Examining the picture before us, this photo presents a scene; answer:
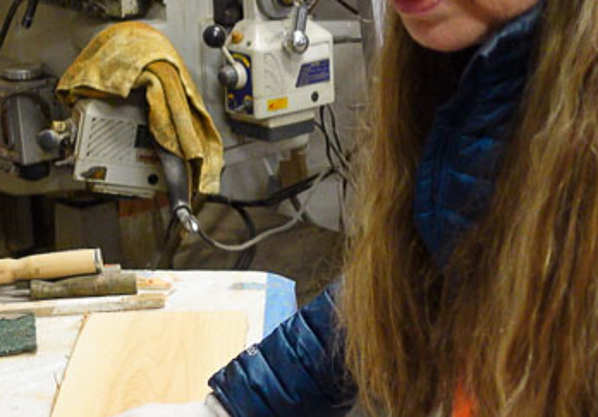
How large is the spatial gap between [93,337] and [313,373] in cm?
47

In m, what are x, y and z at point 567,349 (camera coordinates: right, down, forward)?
(0.15, 0.08, 0.80)

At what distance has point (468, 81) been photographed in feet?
2.88

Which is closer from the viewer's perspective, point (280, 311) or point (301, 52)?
point (280, 311)

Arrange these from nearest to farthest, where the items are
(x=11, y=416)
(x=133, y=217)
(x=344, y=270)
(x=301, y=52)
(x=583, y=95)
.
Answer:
(x=583, y=95) < (x=344, y=270) < (x=11, y=416) < (x=301, y=52) < (x=133, y=217)

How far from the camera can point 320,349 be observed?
3.98 feet

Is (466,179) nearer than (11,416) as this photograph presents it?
Yes

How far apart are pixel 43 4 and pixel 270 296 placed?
1.13 metres

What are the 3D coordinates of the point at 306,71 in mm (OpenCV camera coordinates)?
(15, -244, 2655)

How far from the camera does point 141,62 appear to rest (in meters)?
2.45

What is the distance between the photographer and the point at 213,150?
2.58 m

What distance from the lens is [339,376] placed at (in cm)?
122

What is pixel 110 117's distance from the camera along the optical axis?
2539mm

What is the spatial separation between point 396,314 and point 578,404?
0.23 meters

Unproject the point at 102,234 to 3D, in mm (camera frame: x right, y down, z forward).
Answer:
(-415, 56, 3175)

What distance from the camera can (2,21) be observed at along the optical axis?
2754 millimetres

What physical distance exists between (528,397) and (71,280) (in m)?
1.01

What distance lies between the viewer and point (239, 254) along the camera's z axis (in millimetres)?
3424

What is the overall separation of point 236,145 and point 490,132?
186 centimetres

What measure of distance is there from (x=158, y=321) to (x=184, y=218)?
37.1 inches

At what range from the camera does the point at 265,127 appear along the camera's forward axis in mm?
2658

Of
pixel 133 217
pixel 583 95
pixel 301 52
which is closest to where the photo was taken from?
pixel 583 95
